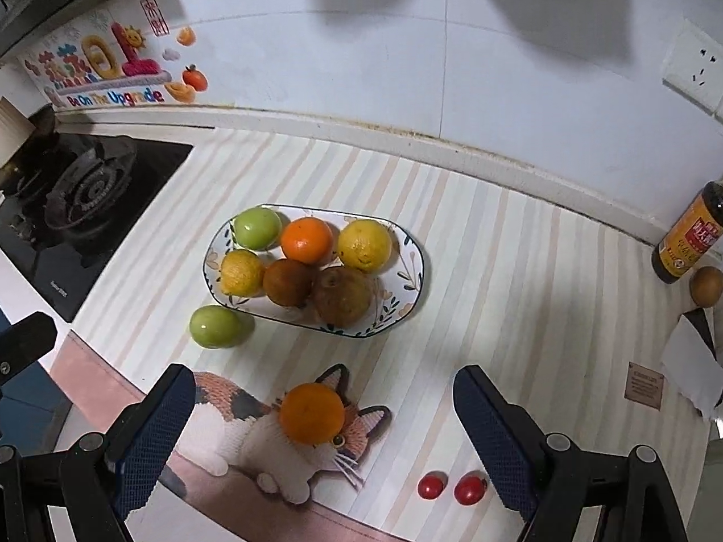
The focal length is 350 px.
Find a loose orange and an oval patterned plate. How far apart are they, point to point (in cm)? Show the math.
Loose orange: pixel (313, 413), depth ≈ 31.6 cm
Oval patterned plate: pixel (412, 278), depth ≈ 39.7 cm
Difference across the image ≈ 16.9 cm
Depth difference = 39.7 - 31.6 = 8.1 cm
Total distance = √(difference across the image² + depth difference²) = √(16.9² + 8.1²) = 18.7 cm
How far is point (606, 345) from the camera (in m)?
0.329
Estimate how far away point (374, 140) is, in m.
0.515
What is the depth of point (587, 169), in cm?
36.8
